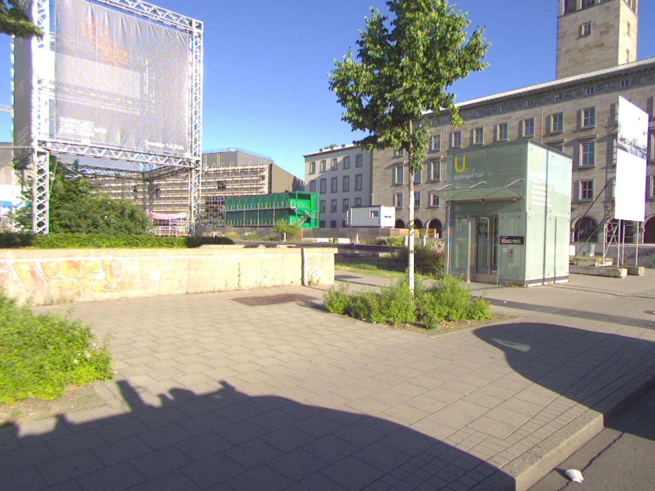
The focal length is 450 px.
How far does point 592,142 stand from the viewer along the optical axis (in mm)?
52581

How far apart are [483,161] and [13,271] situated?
12.5 metres

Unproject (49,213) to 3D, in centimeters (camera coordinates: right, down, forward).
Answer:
(-910, -100, 1484)

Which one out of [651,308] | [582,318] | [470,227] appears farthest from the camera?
[470,227]

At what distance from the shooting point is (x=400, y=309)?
286 inches

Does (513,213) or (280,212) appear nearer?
(513,213)

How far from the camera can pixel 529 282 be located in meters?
13.3

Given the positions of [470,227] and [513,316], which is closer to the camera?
[513,316]

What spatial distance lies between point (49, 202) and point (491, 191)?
1445 centimetres

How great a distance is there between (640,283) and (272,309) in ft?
44.0

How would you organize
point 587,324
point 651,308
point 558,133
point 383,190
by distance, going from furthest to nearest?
point 383,190
point 558,133
point 651,308
point 587,324

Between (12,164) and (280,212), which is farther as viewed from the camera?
(280,212)

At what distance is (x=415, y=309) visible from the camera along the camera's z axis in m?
8.08

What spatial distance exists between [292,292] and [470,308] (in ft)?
12.7

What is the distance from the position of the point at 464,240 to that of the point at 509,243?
1531 millimetres

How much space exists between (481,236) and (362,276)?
4376 millimetres

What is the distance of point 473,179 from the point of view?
1448 centimetres

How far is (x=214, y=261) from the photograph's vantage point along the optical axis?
9.86 m

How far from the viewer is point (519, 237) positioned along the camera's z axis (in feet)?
43.9

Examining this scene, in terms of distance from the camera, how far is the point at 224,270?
396 inches

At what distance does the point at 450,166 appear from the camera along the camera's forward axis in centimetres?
1514

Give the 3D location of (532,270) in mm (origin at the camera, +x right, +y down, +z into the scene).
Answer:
(6123, 721, 13449)

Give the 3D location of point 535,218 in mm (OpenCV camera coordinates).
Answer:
(6206, -781, 13413)
